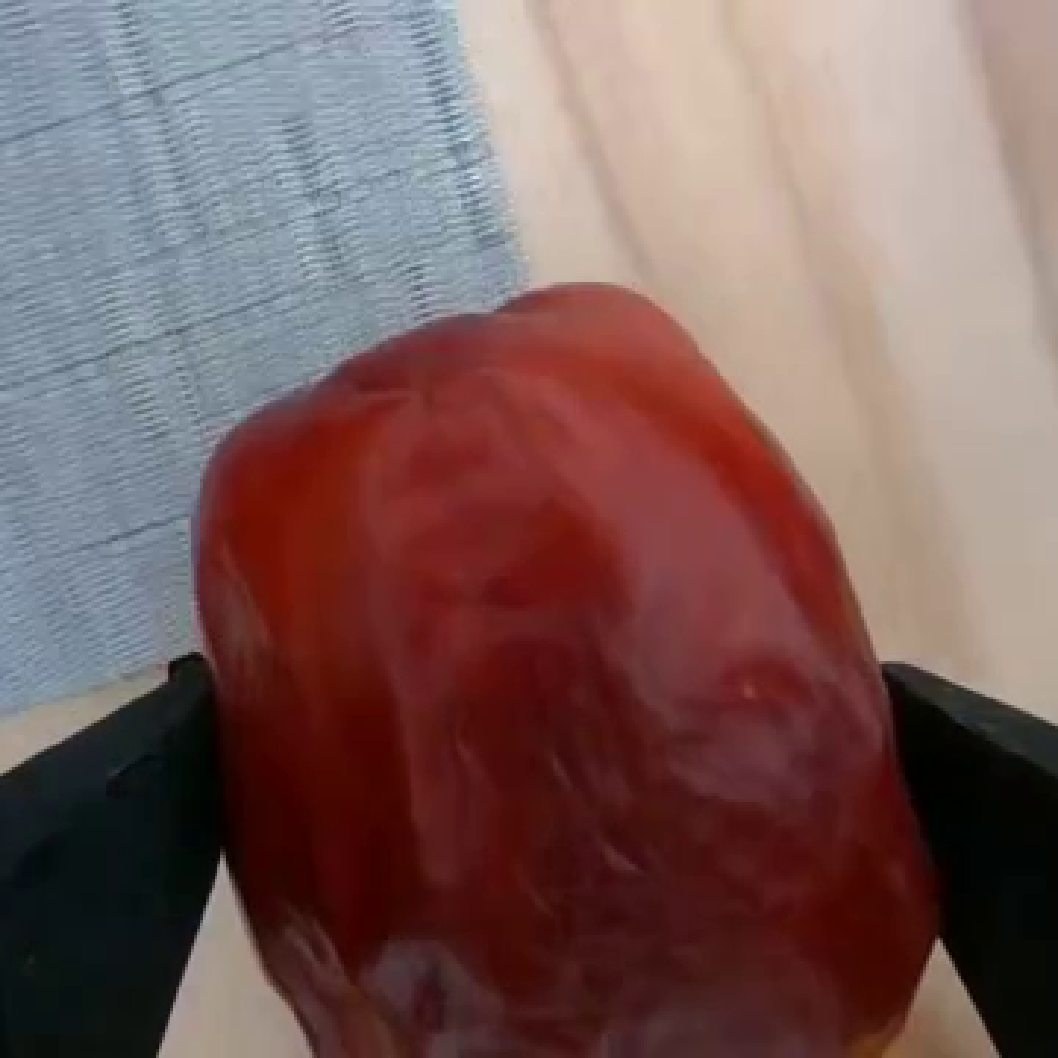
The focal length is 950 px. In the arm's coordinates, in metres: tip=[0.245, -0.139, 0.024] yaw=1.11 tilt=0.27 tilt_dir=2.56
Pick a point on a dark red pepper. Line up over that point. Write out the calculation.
Dark red pepper: pixel (542, 677)
Going straight down, the gripper lands at: (566, 696)
Gap right in the image ≈ -0.006 m
Gap up in the image ≈ 0.009 m
Image right, in the arm's axes = (cos(yaw), sin(yaw)) = (cos(1.11), sin(1.11)) = (0.445, 0.896)
Image up, in the arm's axes = (-sin(yaw), cos(yaw)) = (-0.896, 0.445)
Move = gap right × image right + gap up × image up = -0.006 × (0.445, 0.896) + 0.009 × (-0.896, 0.445) = (-0.011, -0.001) m
Target = tip + move = (0.245, -0.139) + (-0.011, -0.001) = (0.234, -0.140) m
Distance to move = √((-0.011)² + (-0.001)²) = 0.011 m
Lined up to begin with (within 0.02 m)? 0.011 < 0.02, so yes
